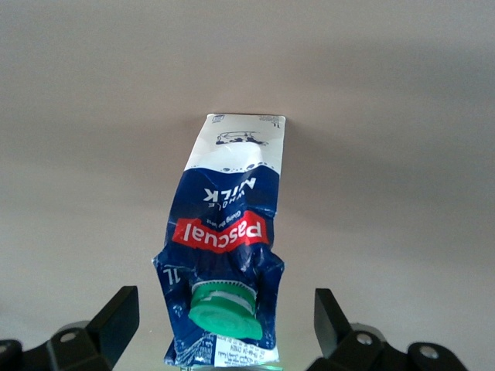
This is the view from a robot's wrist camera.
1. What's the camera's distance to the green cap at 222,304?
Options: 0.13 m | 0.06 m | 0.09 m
0.13 m
